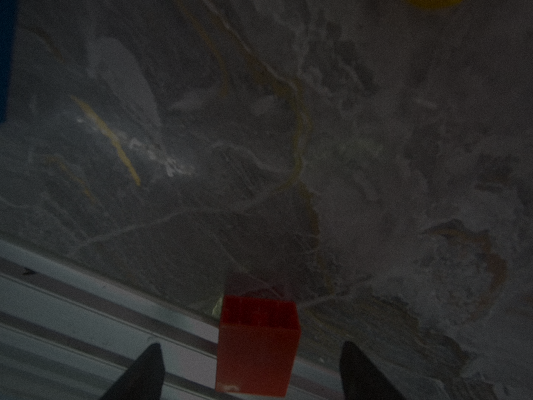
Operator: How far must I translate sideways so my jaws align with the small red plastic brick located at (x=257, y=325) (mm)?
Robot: Right: 3 millimetres.
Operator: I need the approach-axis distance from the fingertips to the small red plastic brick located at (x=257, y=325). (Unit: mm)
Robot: 9 millimetres.
